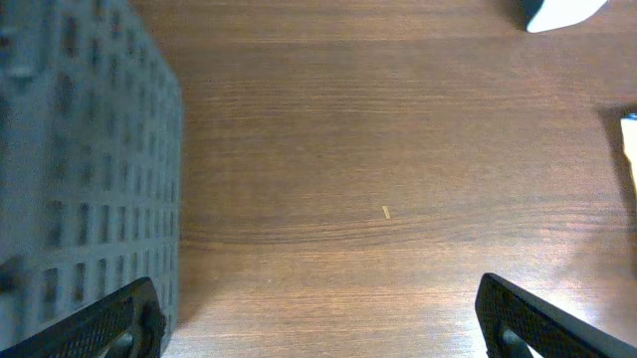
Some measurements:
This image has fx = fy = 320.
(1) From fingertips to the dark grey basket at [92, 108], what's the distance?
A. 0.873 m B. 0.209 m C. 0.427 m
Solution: B
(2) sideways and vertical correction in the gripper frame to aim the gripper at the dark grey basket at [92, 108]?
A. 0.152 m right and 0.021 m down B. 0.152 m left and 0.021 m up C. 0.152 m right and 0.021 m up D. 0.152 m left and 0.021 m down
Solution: B
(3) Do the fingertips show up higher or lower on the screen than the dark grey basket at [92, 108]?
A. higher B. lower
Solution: B
